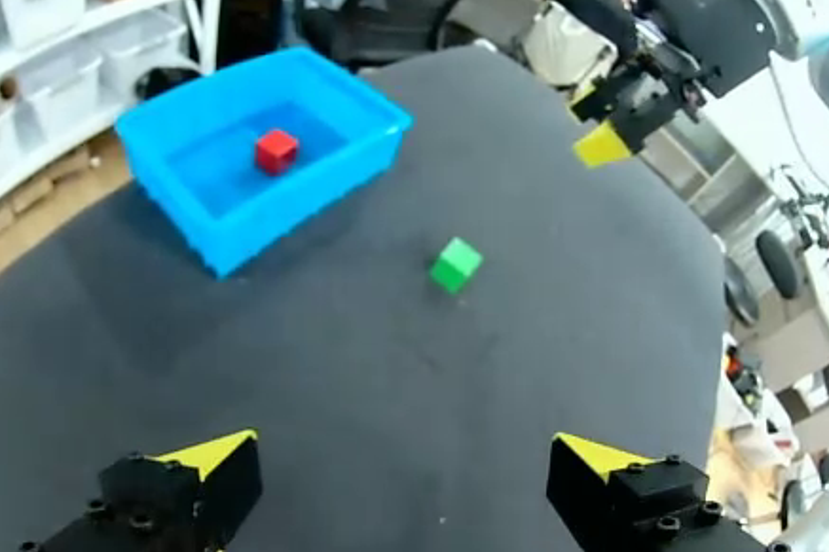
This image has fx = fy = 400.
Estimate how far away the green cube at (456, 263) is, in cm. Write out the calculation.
True span ≈ 4.4 cm
Edge pixels: (440, 285), (470, 246)
Span in the image = √((470 − 440)² + (285 − 246)²) = 49 px
Distance = focal length × true span / span in the image = 400 × 4.4 / 49 = 35.9 cm
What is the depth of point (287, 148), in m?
0.345
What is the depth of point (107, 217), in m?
0.282
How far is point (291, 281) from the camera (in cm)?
31.2
